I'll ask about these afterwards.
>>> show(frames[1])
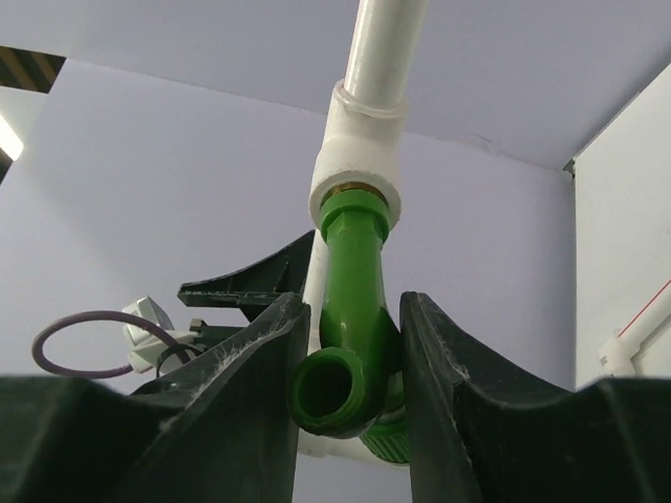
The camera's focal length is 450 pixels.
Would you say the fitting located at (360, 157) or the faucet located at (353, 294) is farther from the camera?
the fitting
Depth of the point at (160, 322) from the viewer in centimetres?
37.1cm
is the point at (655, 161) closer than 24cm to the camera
nope
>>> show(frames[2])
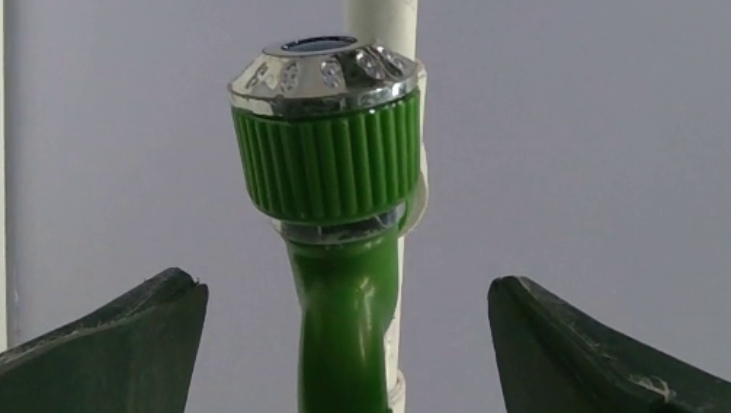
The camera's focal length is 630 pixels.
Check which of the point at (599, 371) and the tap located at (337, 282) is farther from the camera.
the tap located at (337, 282)
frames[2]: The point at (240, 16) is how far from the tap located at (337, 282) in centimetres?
58.4cm
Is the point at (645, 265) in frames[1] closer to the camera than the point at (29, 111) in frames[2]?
yep
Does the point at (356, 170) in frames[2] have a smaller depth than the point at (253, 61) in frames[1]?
yep
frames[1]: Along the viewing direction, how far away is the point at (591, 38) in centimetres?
58.0cm
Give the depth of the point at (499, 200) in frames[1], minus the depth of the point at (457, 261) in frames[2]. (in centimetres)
14.0cm
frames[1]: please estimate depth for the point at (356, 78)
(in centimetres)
17.9cm
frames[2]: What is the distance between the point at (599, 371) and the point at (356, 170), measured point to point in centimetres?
5.5cm
